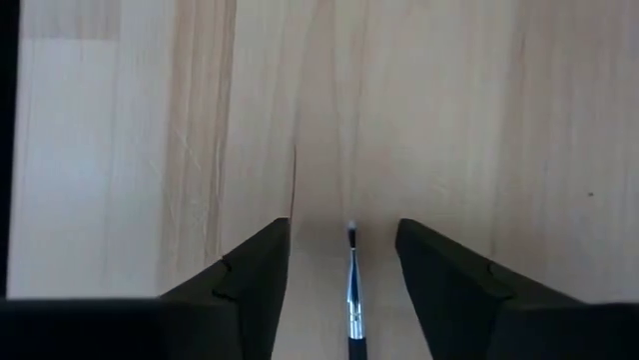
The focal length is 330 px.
The gripper is lined up with the brush once it moves 0.2 cm to the right and 1.9 cm down.
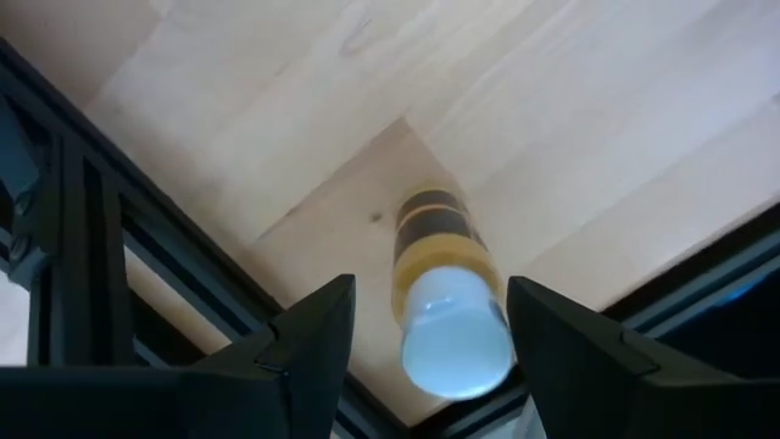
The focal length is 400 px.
The gripper is lined up with the white cap once it moves 0.5 cm to the right and 0.5 cm down.
